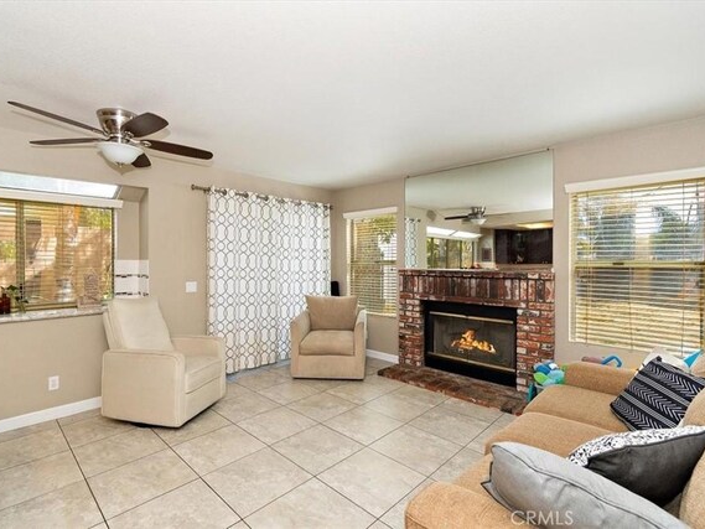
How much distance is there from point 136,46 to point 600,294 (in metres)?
3.98

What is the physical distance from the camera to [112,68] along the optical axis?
2.01m

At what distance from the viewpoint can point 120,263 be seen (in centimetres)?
375

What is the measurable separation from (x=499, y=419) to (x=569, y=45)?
9.08 ft

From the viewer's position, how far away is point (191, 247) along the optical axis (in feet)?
13.1

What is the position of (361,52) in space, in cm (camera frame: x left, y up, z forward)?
(-4, 114, 191)

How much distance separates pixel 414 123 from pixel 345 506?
2.72 metres

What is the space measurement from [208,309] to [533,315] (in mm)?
3515

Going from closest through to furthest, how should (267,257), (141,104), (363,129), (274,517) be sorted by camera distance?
1. (274,517)
2. (141,104)
3. (363,129)
4. (267,257)

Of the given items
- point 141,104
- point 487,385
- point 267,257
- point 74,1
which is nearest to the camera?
point 74,1

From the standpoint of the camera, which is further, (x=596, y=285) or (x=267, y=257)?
(x=267, y=257)

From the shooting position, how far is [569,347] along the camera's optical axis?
3.46 m

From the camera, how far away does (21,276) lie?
3185 millimetres

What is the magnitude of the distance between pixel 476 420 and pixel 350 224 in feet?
10.6

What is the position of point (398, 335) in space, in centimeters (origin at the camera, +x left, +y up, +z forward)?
(-61, -95, 478)

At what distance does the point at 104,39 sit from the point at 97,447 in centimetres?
269

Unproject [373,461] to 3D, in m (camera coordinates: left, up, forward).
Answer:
(-0.14, -1.34, 2.42)

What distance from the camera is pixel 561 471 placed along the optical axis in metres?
0.95

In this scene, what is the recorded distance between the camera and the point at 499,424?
300 centimetres

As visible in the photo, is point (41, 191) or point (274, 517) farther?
point (41, 191)

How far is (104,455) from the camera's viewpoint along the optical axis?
2.44 m

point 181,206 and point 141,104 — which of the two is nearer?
point 141,104

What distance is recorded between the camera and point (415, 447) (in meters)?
2.61
